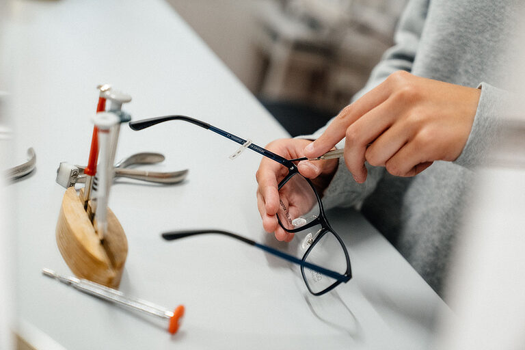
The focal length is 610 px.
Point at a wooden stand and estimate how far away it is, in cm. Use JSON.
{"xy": [89, 243], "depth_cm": 37.3}
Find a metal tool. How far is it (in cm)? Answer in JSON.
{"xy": [121, 299], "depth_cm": 37.2}
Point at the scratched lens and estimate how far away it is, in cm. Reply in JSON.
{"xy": [325, 259], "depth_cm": 42.6}
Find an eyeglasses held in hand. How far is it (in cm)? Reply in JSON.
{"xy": [289, 216], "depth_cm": 46.4}
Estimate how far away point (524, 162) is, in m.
0.293
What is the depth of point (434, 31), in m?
0.575
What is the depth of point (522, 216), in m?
0.279
